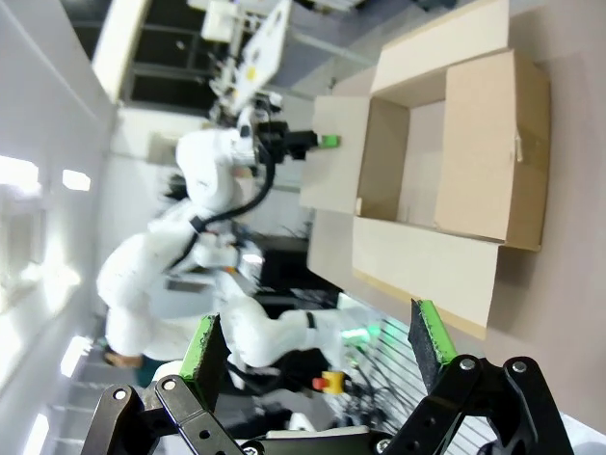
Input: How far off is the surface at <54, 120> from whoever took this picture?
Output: 2.68 m
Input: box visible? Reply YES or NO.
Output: YES
